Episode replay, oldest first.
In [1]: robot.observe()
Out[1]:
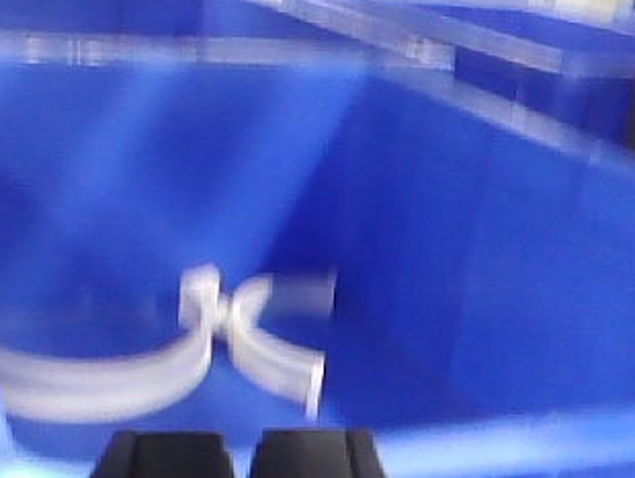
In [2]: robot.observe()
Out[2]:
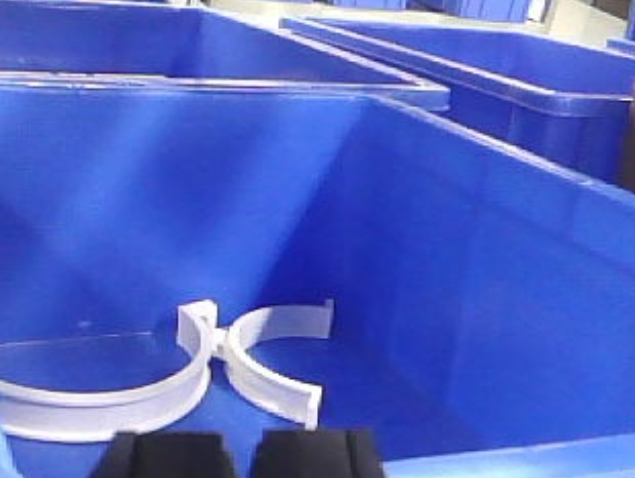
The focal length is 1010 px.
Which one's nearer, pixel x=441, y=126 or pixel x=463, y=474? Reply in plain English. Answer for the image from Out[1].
Pixel x=463, y=474, I think.
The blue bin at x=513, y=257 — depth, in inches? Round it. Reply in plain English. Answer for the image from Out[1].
The camera is 21 inches from the blue bin at x=513, y=257.
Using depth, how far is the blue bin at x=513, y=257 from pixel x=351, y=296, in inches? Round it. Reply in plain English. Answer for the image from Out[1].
It comes to 6 inches.
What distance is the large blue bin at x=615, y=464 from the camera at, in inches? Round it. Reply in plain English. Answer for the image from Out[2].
Looks like 9 inches.
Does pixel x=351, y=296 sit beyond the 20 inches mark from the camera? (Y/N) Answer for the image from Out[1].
Y.
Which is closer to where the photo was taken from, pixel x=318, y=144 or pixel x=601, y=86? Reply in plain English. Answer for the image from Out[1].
Pixel x=318, y=144 is in front.
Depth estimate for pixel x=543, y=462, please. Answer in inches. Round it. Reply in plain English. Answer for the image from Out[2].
Its depth is about 9 inches.
